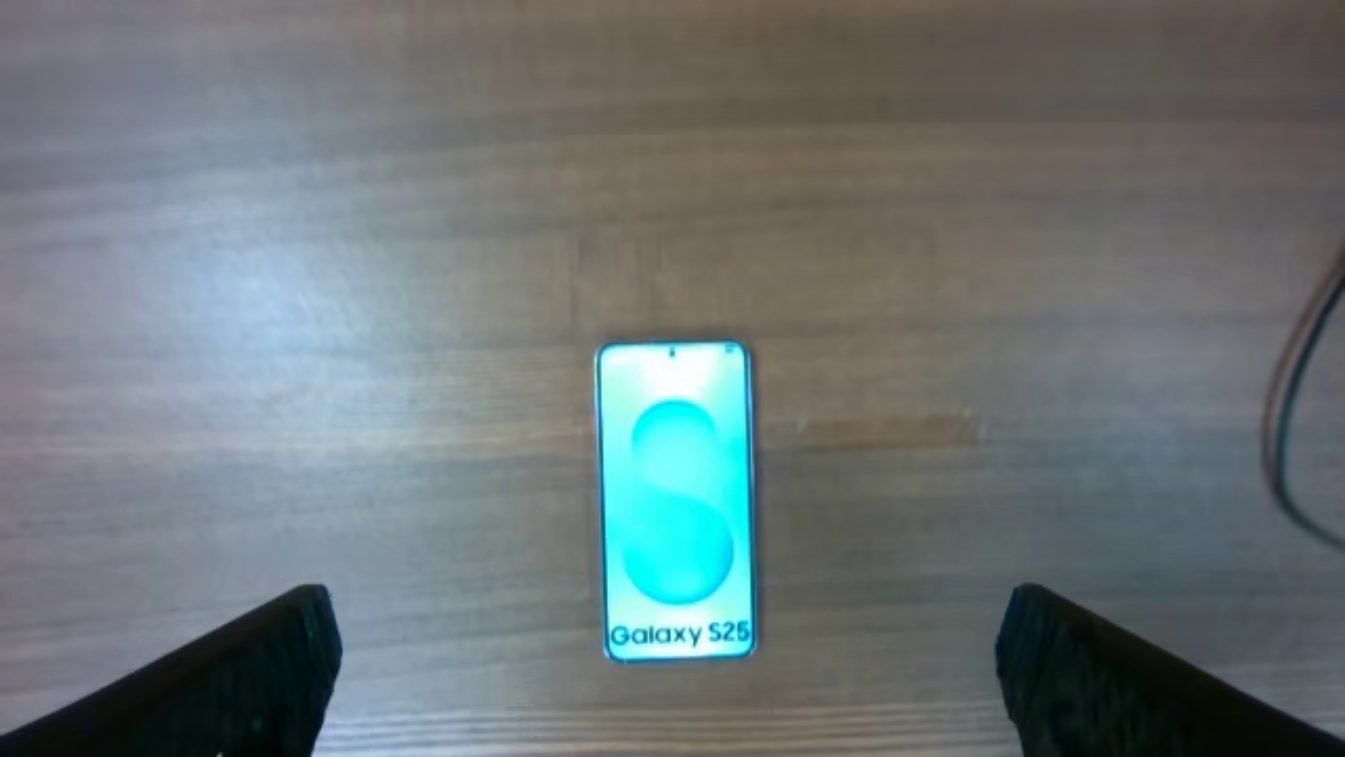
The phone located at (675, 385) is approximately 7.2 centimetres in width.
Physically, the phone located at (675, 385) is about 14.9 centimetres in length.
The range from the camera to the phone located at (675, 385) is 31.9 centimetres.
